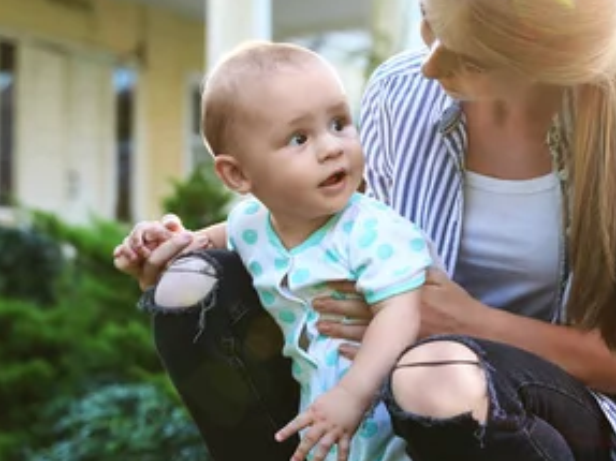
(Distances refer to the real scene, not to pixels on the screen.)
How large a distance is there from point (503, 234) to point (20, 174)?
10.3 metres

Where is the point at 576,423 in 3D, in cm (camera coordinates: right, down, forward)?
(42, 30, 239)

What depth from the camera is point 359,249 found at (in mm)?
2381

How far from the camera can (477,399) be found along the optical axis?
2.21m

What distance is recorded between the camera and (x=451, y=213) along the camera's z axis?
102 inches

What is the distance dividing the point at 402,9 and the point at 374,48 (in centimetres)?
229

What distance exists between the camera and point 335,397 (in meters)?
2.23

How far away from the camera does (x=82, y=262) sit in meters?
6.35

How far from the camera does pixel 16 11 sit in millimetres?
12711

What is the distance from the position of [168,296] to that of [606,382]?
28.8 inches

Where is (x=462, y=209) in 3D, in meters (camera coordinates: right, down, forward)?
(0.26, -0.04, 2.59)

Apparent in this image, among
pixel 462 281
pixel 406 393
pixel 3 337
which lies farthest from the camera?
pixel 3 337

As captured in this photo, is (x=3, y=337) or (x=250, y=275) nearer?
(x=250, y=275)

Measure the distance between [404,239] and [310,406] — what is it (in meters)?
0.32

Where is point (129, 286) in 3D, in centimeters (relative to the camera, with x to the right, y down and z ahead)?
(-72, 23, 616)

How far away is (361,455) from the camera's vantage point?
2.35 metres

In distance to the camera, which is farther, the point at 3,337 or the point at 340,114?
the point at 3,337

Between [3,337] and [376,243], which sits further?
[3,337]

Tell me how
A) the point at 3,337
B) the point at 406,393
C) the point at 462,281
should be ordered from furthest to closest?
the point at 3,337 > the point at 462,281 > the point at 406,393

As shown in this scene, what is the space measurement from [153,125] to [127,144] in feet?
1.15

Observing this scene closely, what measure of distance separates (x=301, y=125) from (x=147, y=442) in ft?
11.6

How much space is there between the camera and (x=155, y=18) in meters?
14.1

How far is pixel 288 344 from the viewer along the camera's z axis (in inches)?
97.5
